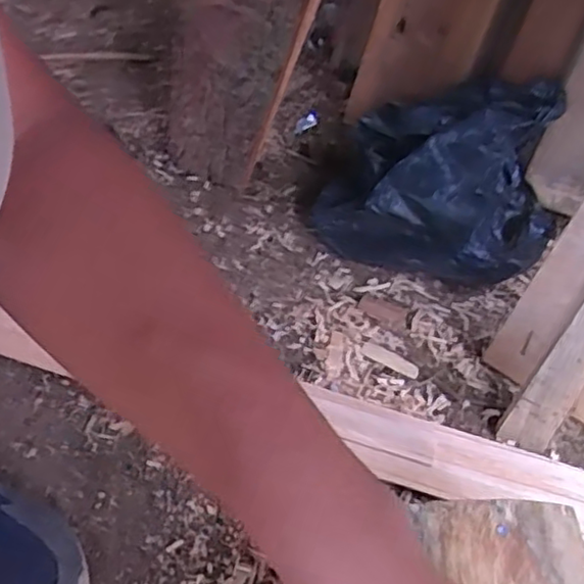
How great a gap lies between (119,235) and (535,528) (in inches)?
10.01

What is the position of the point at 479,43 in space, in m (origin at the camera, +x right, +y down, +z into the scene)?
(0.172, -0.228, 0.640)

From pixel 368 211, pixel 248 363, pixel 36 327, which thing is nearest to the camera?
pixel 248 363

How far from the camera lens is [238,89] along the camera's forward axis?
2.032ft

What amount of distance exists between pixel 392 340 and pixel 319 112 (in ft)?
1.019

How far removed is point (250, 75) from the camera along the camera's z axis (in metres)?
0.609

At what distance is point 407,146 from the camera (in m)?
0.622

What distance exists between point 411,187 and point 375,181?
0.140 ft

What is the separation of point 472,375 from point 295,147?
1.064ft

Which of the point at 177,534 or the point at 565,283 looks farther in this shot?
the point at 565,283

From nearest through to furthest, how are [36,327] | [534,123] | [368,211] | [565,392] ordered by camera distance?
[36,327] < [565,392] < [534,123] < [368,211]

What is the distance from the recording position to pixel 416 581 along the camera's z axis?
210 mm

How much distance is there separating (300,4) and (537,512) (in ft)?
1.383

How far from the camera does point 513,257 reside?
1.843ft

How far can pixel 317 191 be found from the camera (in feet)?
2.162

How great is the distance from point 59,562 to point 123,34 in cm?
71.8

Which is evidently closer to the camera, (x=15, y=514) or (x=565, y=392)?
(x=15, y=514)

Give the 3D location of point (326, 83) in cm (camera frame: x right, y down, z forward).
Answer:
(3.9, -23.8, 79.1)

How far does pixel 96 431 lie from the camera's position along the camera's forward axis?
494mm

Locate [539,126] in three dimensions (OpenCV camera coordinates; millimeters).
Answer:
(197, -132, 551)

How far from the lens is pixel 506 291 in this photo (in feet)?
1.912

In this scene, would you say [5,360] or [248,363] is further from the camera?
[5,360]

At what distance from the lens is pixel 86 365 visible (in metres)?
0.280
